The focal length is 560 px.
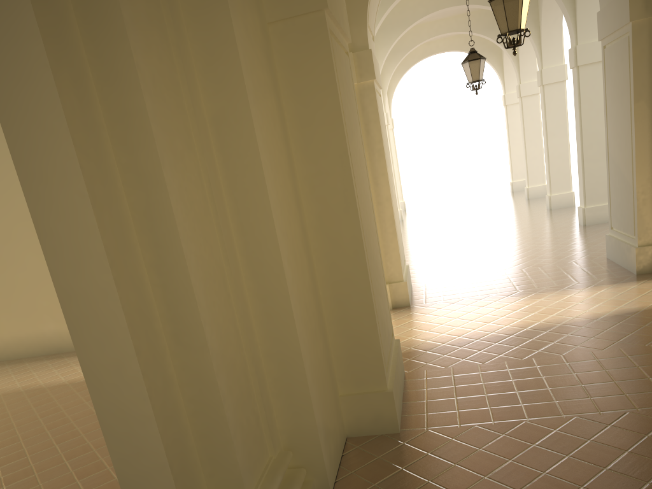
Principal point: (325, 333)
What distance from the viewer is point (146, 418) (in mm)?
3116

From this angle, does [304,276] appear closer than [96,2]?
No

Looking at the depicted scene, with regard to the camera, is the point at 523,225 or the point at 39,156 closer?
the point at 39,156

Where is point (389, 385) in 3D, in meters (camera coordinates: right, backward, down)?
(0.59, -5.19, 0.49)

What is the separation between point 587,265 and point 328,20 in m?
7.17

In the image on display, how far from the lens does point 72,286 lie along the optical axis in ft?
9.63

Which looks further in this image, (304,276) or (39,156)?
(304,276)

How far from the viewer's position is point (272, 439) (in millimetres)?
4108

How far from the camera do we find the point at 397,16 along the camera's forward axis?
16137mm

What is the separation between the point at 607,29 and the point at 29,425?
33.3ft

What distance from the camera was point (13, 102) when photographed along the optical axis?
268 cm

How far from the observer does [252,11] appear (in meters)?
3.92

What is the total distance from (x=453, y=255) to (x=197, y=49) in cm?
1012

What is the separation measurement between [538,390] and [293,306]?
284 centimetres

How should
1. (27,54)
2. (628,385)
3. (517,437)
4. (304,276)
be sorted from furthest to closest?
(628,385) > (517,437) > (304,276) > (27,54)

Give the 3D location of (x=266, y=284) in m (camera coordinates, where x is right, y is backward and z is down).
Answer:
(-0.42, -3.93, -0.35)

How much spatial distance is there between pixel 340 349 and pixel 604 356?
2977 millimetres

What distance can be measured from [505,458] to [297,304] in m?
2.06

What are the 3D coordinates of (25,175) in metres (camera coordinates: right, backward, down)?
(-1.50, -2.79, -0.79)

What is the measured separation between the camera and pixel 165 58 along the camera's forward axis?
10.6 feet

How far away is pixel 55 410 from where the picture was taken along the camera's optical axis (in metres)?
7.61

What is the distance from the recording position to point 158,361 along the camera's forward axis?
10.6ft

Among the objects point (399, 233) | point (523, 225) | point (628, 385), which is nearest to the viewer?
point (628, 385)
